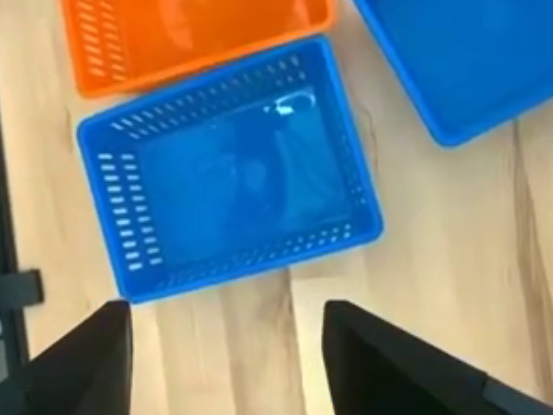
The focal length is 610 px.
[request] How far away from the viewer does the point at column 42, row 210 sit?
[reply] 416 mm.
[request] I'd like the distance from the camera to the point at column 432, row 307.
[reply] 375 mm.
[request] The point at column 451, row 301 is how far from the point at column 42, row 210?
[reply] 276 mm.
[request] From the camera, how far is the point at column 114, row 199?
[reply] 362 mm.
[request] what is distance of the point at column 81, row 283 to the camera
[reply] 411 mm.
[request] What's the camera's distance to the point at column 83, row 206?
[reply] 411 mm.
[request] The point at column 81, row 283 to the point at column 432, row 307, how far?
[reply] 230 mm.
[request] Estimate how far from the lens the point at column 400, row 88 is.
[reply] 378 mm.
